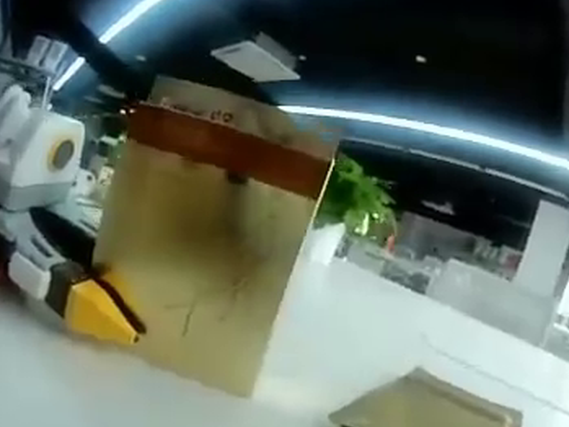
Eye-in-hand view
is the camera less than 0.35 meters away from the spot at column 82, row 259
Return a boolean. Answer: True
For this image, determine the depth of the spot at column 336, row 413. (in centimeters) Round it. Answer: 18 centimeters.
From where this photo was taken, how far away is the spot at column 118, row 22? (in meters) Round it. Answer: 3.92 meters.
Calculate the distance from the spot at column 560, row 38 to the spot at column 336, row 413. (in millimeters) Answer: 2829 millimeters.
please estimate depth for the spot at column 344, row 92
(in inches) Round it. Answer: 169 inches.
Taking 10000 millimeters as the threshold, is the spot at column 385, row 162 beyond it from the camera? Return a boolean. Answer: False
